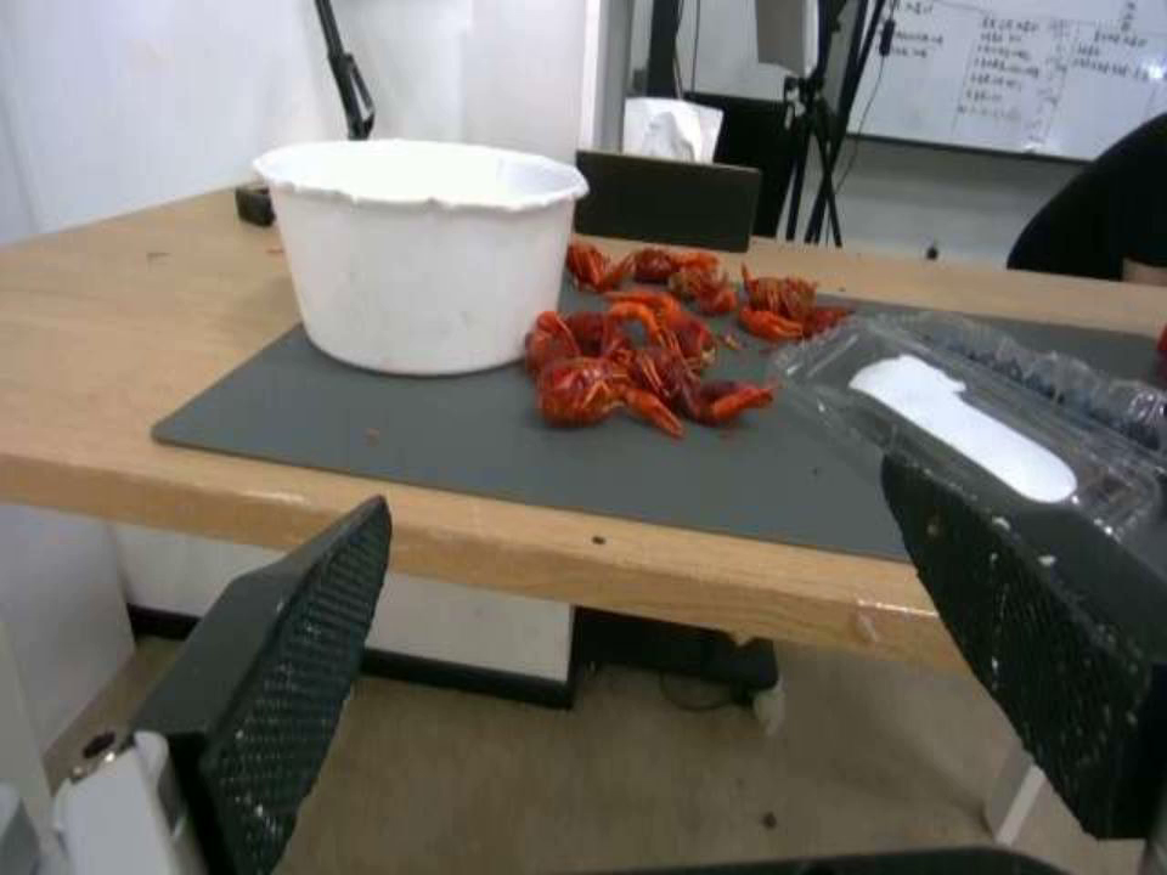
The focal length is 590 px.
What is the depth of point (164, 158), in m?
0.930
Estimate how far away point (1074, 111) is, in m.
2.266
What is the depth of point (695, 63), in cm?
270.0
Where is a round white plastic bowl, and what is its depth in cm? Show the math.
Location: (423, 247)
Edge pixels: (287, 257), (563, 257)
Size in pixels = 563 - 287 = 276 px
Physical size ~ 18.7 cm
Depth = focal length * physical size / size in pixels = 590 * 18.7 / 276 = 40.0 cm
